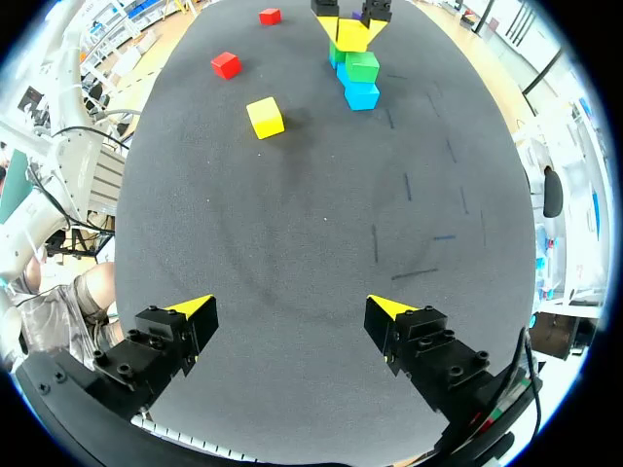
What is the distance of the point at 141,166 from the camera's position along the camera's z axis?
0.722 feet

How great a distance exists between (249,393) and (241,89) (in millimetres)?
382

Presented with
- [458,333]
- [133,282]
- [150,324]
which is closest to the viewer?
[150,324]

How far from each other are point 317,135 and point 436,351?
214mm

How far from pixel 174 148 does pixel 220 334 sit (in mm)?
233

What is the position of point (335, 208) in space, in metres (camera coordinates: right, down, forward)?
(0.034, -0.018, 0.195)

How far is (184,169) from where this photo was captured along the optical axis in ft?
0.700

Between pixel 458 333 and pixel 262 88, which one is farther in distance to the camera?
pixel 262 88

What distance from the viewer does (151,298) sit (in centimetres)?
19.4

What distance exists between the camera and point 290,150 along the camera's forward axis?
20.6cm

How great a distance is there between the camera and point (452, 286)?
0.573 feet

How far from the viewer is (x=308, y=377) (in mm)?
173

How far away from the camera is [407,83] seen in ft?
0.694

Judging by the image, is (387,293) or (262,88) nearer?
(387,293)

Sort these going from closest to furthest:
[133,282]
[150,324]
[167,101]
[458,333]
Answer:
[150,324]
[458,333]
[133,282]
[167,101]

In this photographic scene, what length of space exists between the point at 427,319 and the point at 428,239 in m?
0.149

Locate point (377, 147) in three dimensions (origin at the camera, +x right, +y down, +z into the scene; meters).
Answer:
(0.084, -0.087, 0.201)

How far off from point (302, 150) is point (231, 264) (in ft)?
0.450

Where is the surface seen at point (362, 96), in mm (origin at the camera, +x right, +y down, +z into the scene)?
(70, -146, 188)

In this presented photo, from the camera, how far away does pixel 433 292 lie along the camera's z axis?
0.176 meters

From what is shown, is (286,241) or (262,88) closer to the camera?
(286,241)

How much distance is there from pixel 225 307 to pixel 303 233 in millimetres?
110

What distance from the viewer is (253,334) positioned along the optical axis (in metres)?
0.184
